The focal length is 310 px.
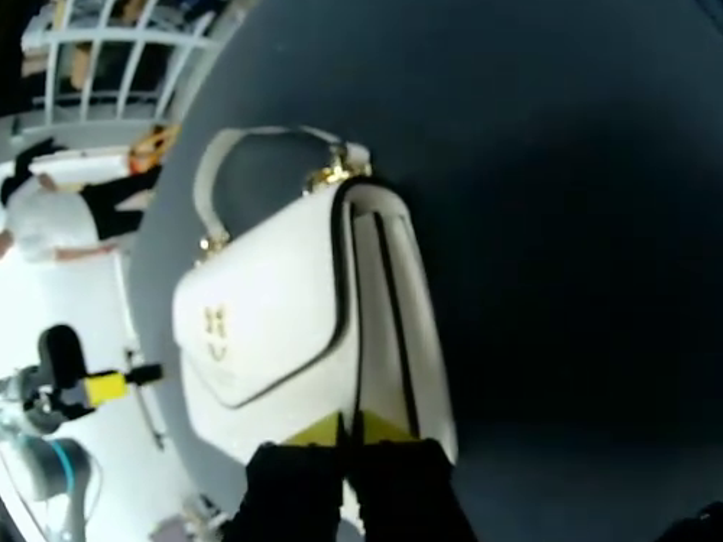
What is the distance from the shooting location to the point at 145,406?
184.4cm

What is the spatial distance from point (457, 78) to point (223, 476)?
0.586m

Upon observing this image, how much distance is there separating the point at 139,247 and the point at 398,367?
69.3 cm

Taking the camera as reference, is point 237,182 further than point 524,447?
Yes

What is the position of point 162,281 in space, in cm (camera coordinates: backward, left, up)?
(-43.1, 32.6, -1.1)

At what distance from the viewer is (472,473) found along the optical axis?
0.399 feet

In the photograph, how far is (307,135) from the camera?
0.171 meters

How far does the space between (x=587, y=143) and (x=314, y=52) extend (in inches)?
6.45

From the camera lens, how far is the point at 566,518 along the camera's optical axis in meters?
0.086

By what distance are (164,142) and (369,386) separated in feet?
11.595

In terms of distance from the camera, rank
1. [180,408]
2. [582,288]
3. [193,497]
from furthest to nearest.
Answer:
[193,497] → [180,408] → [582,288]

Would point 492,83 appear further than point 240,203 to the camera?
No

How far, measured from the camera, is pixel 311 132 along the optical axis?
0.162 m

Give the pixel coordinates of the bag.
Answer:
(288,314)

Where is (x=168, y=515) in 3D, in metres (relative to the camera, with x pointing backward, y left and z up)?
(-1.700, 1.742, -2.178)

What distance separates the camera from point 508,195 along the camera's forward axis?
4.13 inches

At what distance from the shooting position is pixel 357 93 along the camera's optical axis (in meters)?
0.143

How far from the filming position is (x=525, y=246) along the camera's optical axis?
4.05 inches
